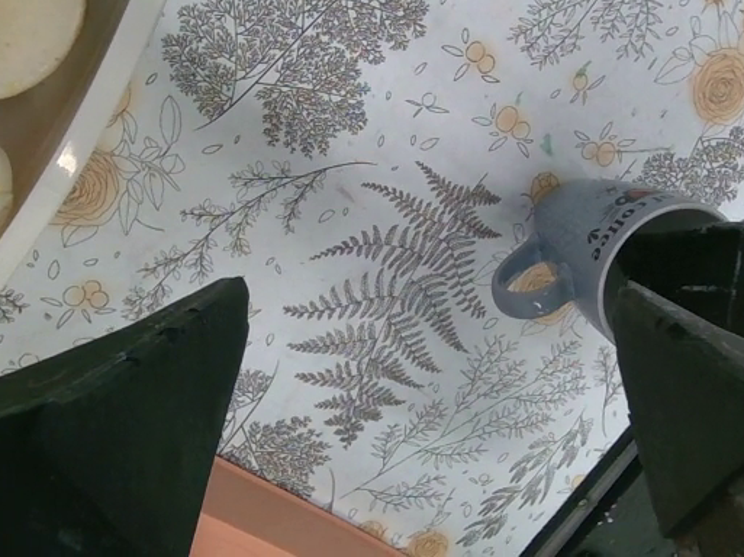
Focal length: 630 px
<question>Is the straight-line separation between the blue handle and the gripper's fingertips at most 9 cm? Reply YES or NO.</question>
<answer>NO</answer>
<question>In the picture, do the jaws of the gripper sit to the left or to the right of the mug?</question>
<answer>Left</answer>
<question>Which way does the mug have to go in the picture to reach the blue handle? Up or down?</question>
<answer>Down</answer>
